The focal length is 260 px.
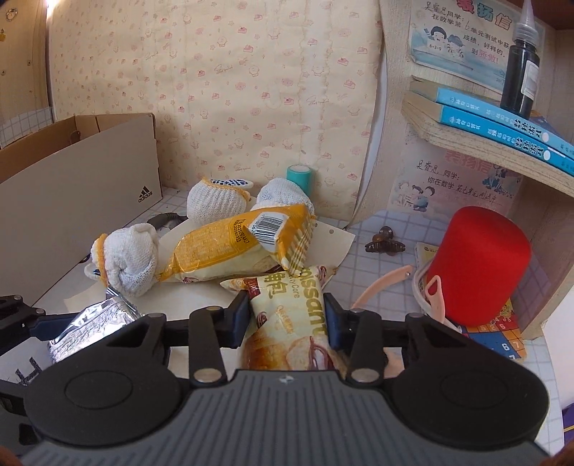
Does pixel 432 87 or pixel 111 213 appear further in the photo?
pixel 111 213

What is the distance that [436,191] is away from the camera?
239mm

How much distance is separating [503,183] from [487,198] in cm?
2.5

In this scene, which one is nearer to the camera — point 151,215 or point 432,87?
point 432,87

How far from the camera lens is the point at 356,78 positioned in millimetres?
217

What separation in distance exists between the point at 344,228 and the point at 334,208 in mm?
29

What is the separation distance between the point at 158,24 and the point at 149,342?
0.345m

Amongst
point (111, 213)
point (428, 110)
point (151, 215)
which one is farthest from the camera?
point (151, 215)

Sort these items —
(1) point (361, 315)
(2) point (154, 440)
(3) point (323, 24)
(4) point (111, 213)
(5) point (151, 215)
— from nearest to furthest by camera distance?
1. (2) point (154, 440)
2. (1) point (361, 315)
3. (3) point (323, 24)
4. (4) point (111, 213)
5. (5) point (151, 215)

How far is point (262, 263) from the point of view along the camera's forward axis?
174 millimetres

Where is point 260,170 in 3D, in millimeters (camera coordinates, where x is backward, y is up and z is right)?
(-314, 75, -33)

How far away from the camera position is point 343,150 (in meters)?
0.269

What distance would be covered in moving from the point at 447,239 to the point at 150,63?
14.81 inches

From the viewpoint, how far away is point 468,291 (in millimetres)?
157

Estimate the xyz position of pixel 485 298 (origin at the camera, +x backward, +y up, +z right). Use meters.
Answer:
(-0.151, -0.047, 0.144)

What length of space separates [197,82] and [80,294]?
259 mm

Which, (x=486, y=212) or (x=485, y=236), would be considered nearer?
(x=485, y=236)

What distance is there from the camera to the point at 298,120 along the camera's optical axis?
10.35 inches

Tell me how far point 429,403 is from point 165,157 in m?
0.383

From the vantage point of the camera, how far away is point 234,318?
101 millimetres

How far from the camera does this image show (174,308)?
19.3 cm

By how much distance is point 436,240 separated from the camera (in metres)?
0.267

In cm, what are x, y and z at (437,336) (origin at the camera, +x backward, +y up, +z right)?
(-7.4, -3.4, 5.0)
